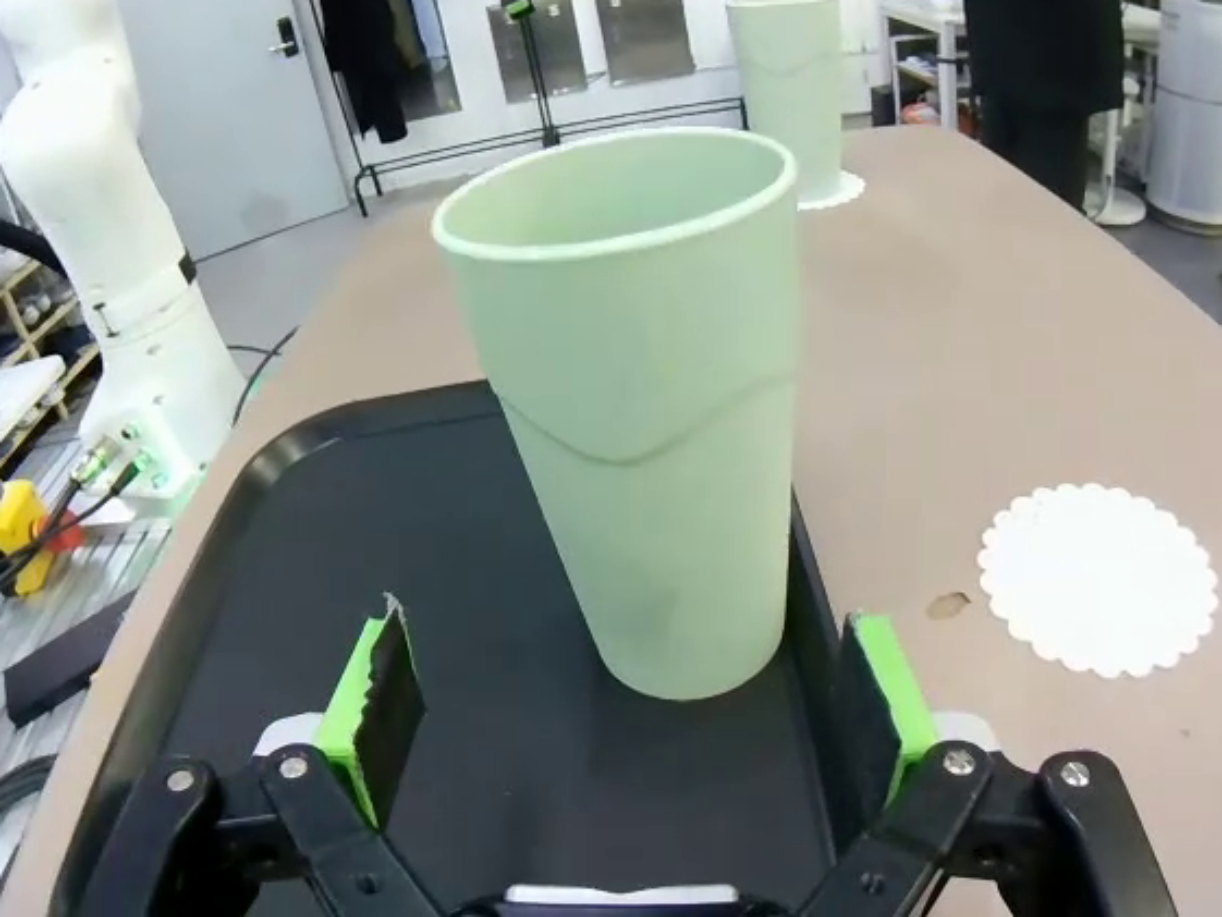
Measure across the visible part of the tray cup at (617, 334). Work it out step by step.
Real size ≈ 16.5 cm
Edges: (613, 135), (626, 681)
Size in pixels = sqrt((626 - 613)^2 + (681 - 135)^2) = 546 px
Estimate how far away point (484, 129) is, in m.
3.822
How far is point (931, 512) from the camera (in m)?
0.294
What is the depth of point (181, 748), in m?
0.246
